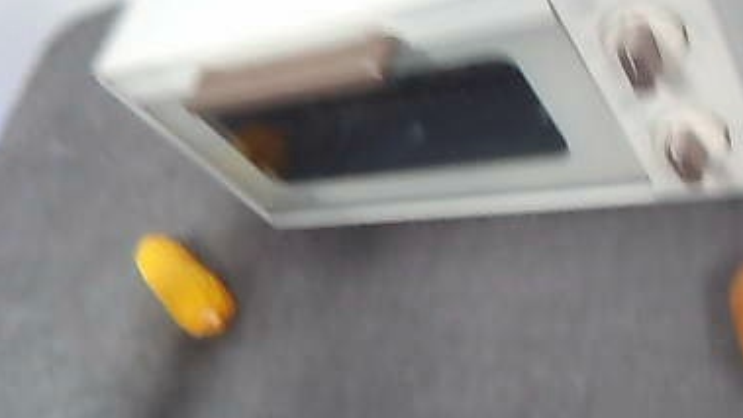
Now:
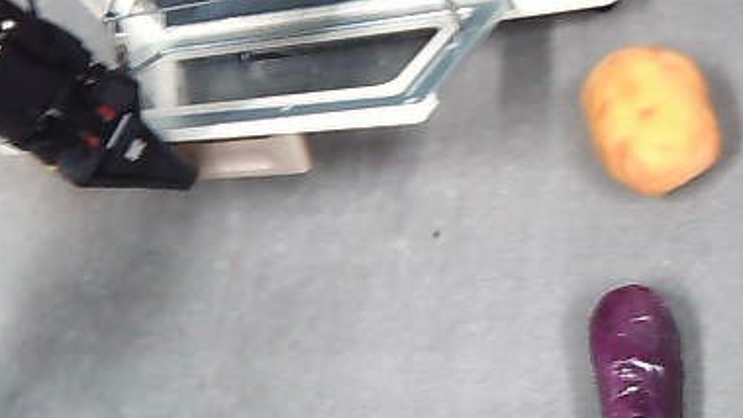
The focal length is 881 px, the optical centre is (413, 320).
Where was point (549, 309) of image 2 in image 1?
out of view
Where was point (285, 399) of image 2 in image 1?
out of view
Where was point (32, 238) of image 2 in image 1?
[161, 391]
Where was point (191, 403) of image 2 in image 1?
out of view
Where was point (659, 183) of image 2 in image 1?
out of view
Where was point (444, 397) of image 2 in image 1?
out of view
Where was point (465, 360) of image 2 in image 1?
out of view
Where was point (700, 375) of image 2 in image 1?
out of view
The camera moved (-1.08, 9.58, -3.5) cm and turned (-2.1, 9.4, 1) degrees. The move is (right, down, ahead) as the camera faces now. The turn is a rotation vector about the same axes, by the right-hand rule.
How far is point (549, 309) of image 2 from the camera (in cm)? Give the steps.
In image 1: out of view, so can't triangulate
Depth ~ 48.8 cm
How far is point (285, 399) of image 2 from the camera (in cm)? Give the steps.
In image 1: out of view, so can't triangulate
Depth ~ 52.8 cm
